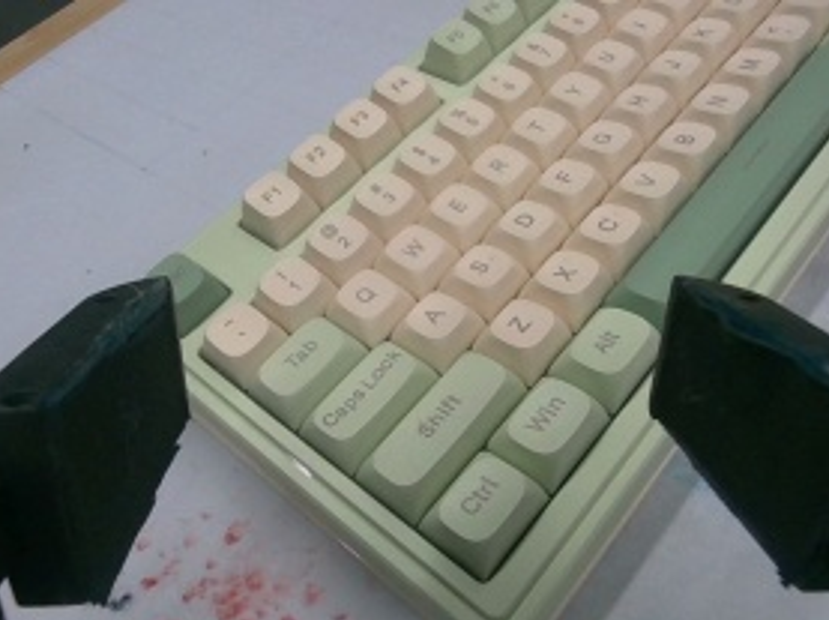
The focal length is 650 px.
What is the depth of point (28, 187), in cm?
29.2
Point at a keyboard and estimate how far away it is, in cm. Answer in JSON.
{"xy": [609, 145], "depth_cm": 18.1}
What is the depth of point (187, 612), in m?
0.16
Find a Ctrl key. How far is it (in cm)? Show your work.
Location: (477, 522)
Opposite edges: (449, 556), (519, 470)
Size in the image = sqrt((519 - 449)^2 + (556 - 470)^2) = 111 px
Actual size: about 2.3 cm
Distance = focal length * actual size / size in the image = 650 * 2.3 / 111 = 13.5 cm
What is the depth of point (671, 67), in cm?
19.4
